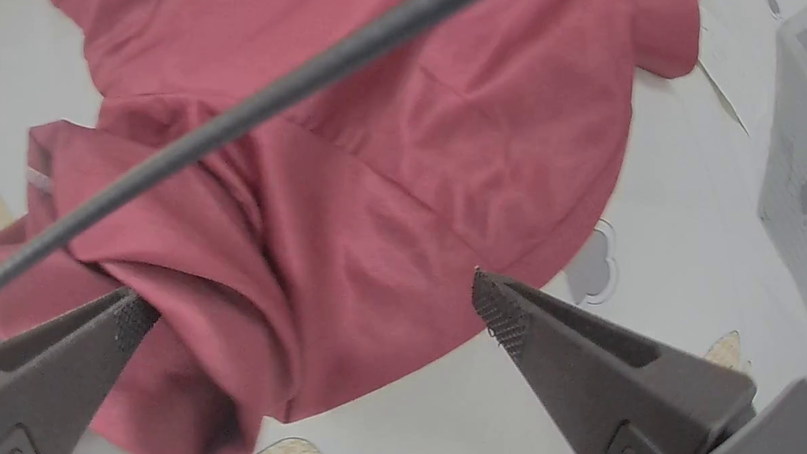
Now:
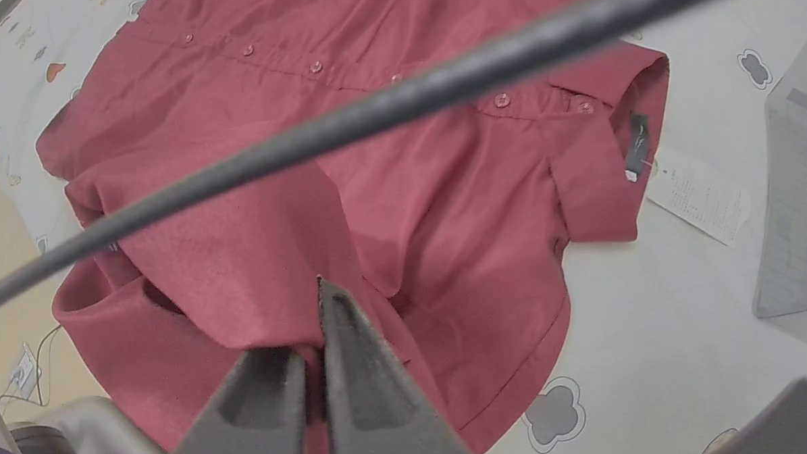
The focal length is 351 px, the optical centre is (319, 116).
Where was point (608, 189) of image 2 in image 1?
[677, 3]
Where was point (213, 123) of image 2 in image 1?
out of view
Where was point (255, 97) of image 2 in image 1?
out of view
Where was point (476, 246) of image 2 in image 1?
[531, 17]
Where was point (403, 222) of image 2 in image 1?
out of view
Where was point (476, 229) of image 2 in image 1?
out of view
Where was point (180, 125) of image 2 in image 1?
out of view
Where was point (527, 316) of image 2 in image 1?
[592, 115]
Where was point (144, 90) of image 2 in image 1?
out of view
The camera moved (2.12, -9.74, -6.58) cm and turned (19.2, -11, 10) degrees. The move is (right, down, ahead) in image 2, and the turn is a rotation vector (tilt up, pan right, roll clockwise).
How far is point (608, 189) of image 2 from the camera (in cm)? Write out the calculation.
Same point in image 1: (677, 3)
Lens distortion: too large to triangulate
Depth ≈ 17.1 cm
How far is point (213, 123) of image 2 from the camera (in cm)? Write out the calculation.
Same point in image 1: out of view, so can't triangulate
Depth ≈ 34.0 cm
